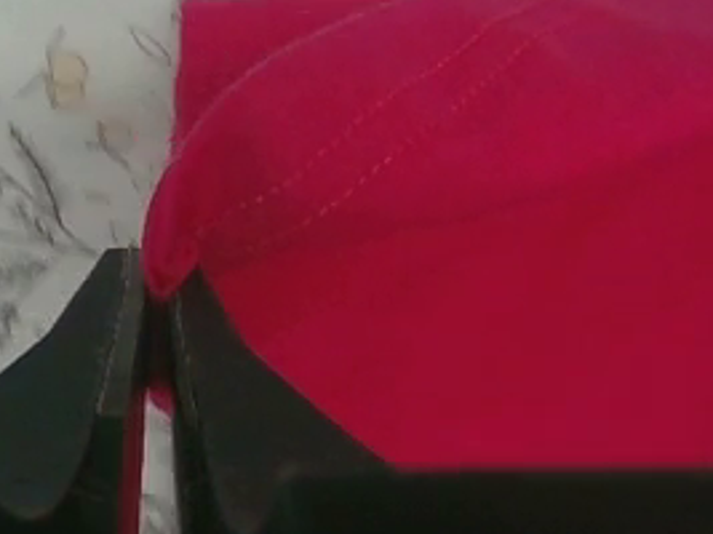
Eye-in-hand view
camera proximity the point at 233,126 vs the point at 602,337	point at 233,126
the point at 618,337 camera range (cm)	23
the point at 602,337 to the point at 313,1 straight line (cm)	9
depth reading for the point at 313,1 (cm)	23
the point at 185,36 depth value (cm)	23
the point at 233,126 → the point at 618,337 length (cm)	10
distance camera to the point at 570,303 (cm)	22
